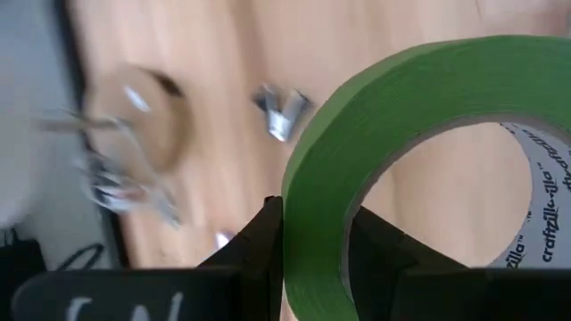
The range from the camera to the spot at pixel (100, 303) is 36 millimetres.
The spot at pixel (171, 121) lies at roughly 333 millimetres from the camera.
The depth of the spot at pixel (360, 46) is 280 millimetres.
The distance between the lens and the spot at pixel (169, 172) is 381 millimetres.
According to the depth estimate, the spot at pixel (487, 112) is 80 millimetres from the camera.
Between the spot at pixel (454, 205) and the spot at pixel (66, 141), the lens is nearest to the spot at pixel (454, 205).
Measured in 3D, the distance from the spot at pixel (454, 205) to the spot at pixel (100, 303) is 297 millimetres.
